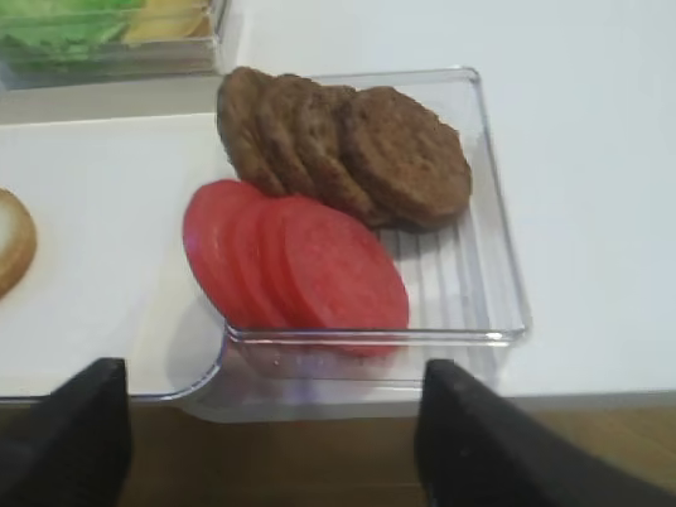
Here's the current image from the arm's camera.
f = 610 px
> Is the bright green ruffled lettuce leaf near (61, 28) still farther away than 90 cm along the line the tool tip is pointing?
no
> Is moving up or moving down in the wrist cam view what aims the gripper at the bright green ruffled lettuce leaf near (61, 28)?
up
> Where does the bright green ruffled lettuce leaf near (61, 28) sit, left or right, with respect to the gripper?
left
